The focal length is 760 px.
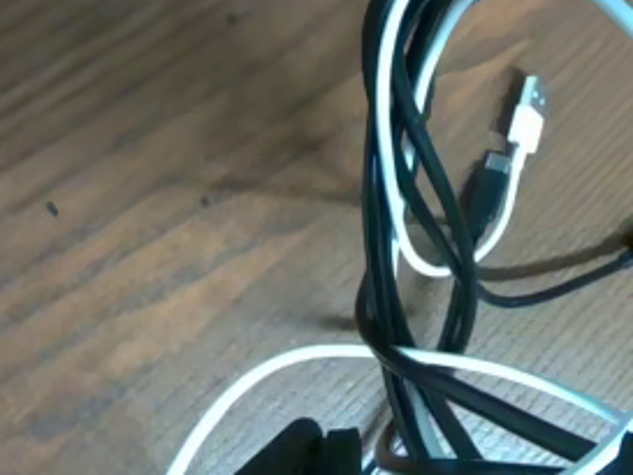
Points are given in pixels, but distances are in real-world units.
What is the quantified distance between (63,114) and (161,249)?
0.050 metres

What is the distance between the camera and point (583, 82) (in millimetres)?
275

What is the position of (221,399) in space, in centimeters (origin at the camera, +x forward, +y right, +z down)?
(25.3, -2.8, 5.1)

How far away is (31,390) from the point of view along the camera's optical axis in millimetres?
247

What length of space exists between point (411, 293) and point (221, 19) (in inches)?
4.39

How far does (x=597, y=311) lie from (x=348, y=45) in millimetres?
133

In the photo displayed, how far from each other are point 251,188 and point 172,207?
2.5 cm

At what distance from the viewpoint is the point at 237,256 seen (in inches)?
10.07

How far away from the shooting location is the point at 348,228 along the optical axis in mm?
261

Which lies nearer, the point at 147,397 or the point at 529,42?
the point at 147,397

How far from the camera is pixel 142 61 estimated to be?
0.256 metres

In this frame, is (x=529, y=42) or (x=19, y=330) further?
(x=529, y=42)

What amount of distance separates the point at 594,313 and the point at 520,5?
0.395 feet

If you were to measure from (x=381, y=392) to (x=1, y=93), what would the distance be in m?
0.150

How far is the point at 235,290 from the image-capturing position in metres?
0.255

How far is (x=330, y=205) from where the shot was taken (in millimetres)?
260

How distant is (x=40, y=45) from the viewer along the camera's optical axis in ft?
0.829

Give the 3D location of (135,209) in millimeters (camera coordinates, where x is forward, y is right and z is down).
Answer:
(253, -54, -9)

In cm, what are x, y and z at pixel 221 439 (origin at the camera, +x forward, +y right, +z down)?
(25.2, -2.8, 6.3)

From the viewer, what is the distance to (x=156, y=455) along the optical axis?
25.0cm
